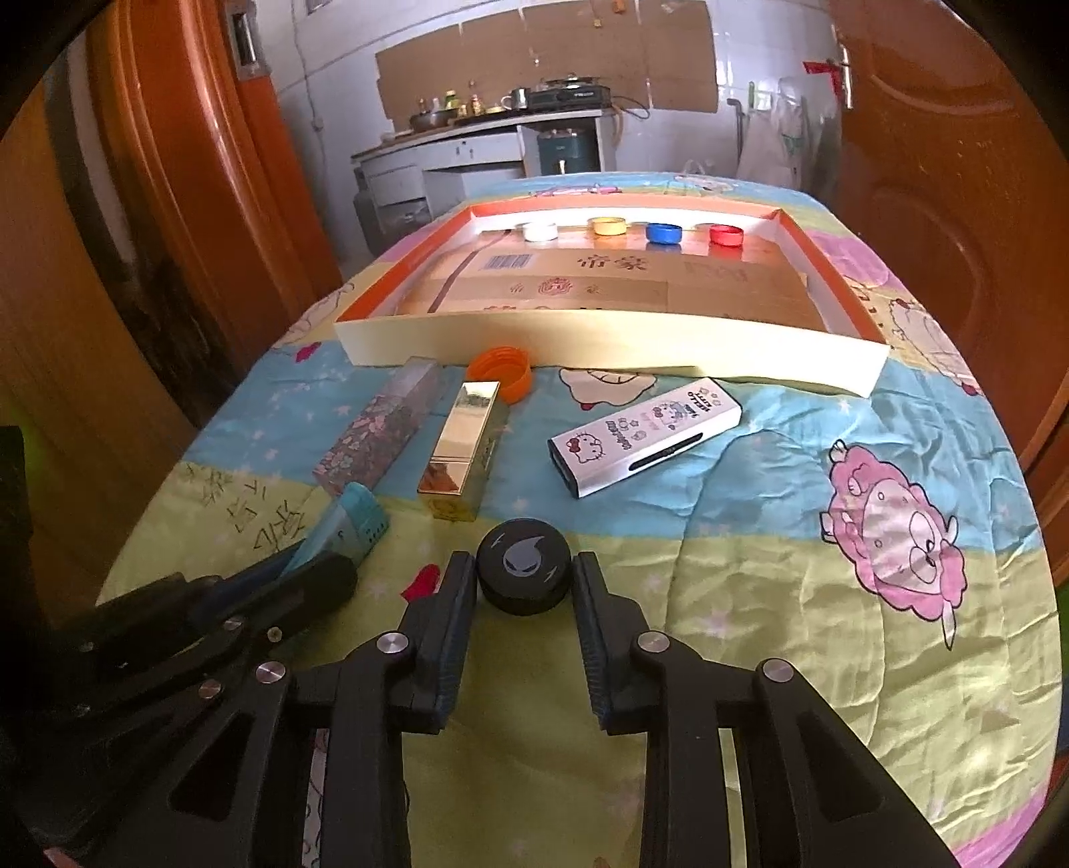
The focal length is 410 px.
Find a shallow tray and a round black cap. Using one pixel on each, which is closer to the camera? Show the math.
Shallow tray: at (601, 348), depth ≈ 18.5 cm
Round black cap: at (523, 578), depth ≈ 11.7 cm
Depths: 11.7 < 18.5
Closer to the camera: round black cap
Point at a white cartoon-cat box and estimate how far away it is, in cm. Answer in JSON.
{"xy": [648, 435], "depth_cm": 15.0}
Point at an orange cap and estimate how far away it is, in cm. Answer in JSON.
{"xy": [501, 374], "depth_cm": 19.2}
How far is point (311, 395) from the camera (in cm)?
22.6
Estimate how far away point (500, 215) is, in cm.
35.3
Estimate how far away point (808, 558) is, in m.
0.114
